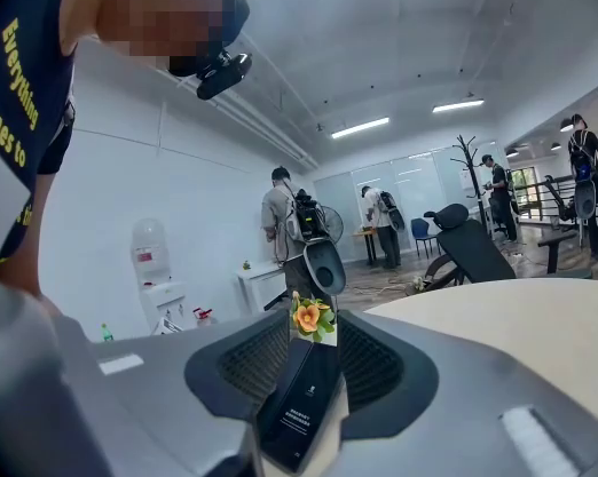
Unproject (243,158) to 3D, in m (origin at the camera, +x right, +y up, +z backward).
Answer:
(-0.920, 1.288, -2.606)

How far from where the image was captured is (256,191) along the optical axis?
2.79 meters

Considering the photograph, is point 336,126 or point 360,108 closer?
point 360,108

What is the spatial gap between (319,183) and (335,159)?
0.80 meters

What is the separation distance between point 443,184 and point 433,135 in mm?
1289

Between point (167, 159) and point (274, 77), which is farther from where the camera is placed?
point (274, 77)

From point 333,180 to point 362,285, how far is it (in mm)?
2977

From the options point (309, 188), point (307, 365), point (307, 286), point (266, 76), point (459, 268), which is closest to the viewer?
point (307, 365)

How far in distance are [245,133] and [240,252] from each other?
6.848 feet

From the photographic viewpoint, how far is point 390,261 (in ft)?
9.86

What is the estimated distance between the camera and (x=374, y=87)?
105.64 inches

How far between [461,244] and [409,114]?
4551 mm

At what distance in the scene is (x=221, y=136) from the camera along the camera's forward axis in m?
2.21

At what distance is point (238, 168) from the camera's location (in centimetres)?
248.7

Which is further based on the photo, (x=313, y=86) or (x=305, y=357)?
(x=313, y=86)

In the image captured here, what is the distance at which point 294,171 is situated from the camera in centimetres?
430.4

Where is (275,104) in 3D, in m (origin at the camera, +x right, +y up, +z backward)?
(-0.448, 2.297, -2.511)

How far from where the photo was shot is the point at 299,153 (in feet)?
11.70

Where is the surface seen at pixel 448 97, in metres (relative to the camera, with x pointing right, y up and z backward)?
(3.488, 3.326, -2.465)

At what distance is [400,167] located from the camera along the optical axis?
12.007 feet

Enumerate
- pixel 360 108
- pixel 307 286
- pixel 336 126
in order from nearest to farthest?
pixel 307 286 → pixel 360 108 → pixel 336 126

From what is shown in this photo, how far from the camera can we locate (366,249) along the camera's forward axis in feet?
14.02

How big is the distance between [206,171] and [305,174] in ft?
10.81
